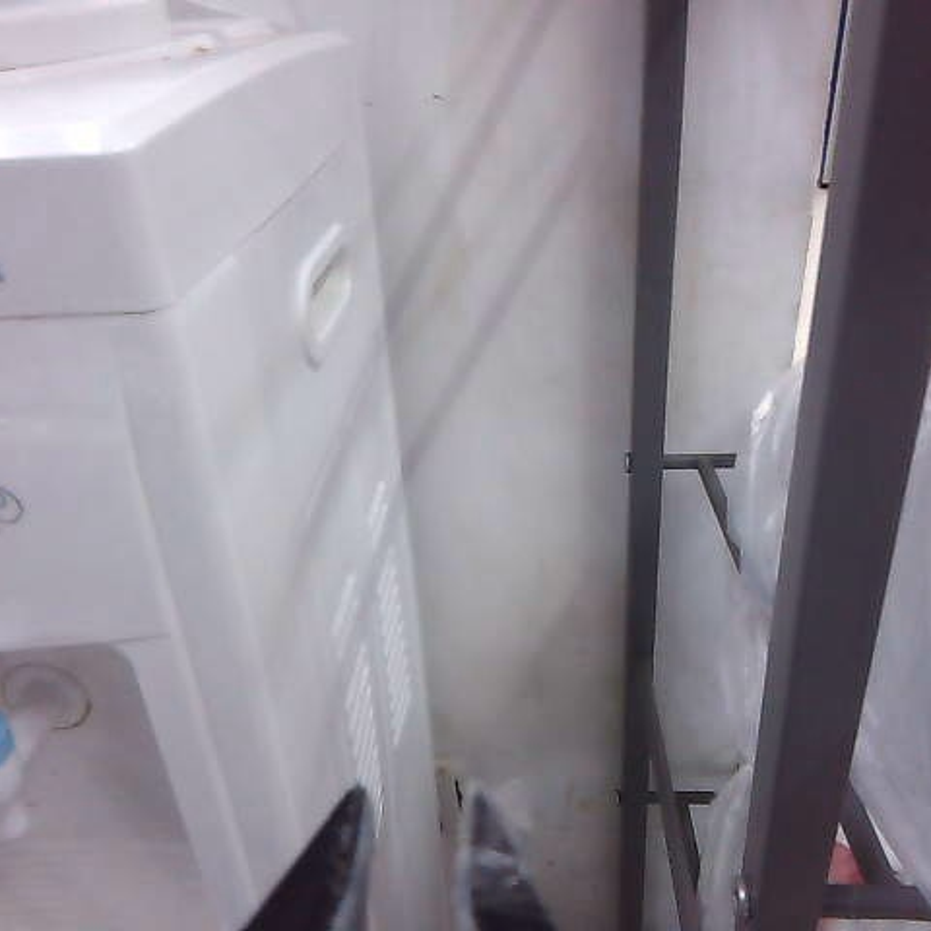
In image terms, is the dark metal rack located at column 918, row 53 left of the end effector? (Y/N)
N.
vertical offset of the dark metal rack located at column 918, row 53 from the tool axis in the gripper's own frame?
0.058 m up.
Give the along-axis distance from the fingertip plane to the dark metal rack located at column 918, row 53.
0.144 m.
